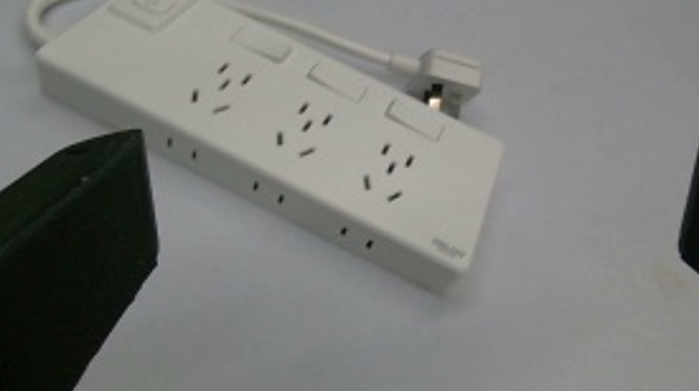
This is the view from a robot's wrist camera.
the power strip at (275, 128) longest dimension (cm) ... 21
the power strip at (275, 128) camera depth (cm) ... 25
